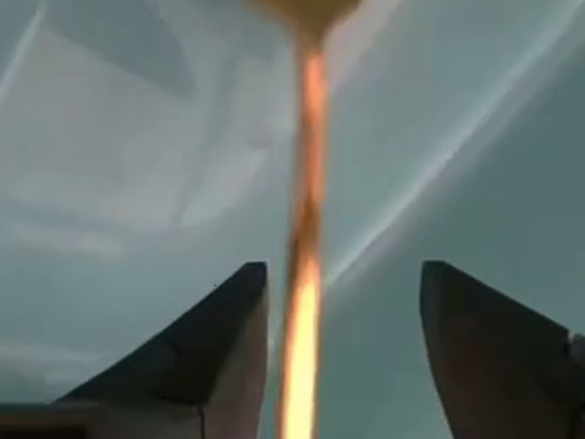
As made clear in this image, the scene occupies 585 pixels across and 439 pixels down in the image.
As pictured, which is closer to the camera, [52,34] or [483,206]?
[52,34]

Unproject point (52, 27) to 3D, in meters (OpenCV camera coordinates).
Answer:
(-0.044, -0.035, 0.104)

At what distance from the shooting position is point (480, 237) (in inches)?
5.90

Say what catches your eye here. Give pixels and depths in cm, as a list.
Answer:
- gold fork (303,72): 12.2 cm

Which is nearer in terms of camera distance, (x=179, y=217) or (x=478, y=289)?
(x=478, y=289)

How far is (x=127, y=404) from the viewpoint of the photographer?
0.058 meters

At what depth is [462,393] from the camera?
8.9 centimetres

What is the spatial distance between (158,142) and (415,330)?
85 millimetres

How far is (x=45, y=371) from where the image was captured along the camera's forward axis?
16.2cm

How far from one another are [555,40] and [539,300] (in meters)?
0.063

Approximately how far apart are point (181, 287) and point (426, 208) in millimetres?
71

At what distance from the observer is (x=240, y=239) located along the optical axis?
156 mm

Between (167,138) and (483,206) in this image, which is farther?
(483,206)

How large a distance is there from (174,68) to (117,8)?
0.055 feet

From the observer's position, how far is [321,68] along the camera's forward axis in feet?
0.399

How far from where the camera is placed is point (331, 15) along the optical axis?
104 millimetres

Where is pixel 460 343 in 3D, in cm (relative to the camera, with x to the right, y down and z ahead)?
(2.6, 1.9, 8.9)

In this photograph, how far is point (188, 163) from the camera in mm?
134
